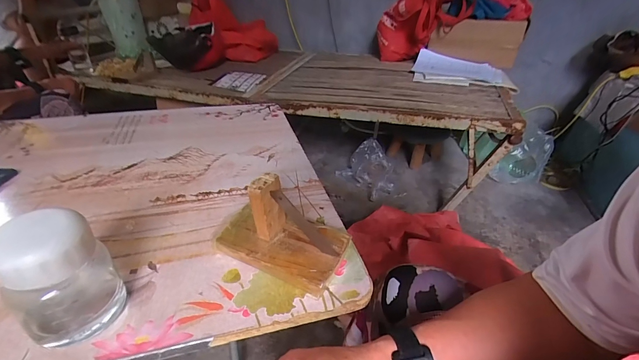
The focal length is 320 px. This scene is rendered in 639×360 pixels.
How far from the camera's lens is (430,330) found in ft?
0.981

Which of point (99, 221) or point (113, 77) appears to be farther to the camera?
point (113, 77)

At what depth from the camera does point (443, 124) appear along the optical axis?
2.927ft

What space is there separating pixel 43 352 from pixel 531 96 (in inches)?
61.94

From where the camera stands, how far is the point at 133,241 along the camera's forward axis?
0.396 meters

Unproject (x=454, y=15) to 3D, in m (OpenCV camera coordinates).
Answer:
(0.465, -0.566, 1.101)

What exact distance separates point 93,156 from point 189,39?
94.2 centimetres

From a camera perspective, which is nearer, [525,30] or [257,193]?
[257,193]

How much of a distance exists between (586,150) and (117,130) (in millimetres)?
1466

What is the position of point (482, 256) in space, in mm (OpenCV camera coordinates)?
(372, 174, 732)

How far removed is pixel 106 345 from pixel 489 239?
1.047 meters

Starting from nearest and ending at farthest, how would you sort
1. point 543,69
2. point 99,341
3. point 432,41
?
point 99,341, point 432,41, point 543,69

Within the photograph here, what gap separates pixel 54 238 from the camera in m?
0.246

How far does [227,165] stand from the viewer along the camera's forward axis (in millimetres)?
554

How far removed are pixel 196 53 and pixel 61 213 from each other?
1.227 metres

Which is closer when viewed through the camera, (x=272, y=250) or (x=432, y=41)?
(x=272, y=250)

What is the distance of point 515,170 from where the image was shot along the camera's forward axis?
3.983ft

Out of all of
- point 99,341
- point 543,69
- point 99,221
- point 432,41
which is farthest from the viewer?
point 543,69

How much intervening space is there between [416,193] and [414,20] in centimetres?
58.8

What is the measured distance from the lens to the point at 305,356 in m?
0.280

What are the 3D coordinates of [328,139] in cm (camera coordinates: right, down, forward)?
(4.2, -19.1, 149.5)

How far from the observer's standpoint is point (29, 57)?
1.261m

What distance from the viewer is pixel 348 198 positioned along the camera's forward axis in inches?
46.21
